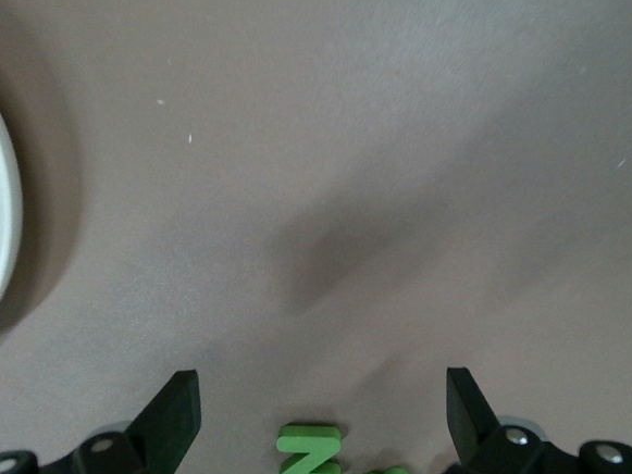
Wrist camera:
The green letter at pixel 312,445 sits 0.066 m from the gripper's fingertips.
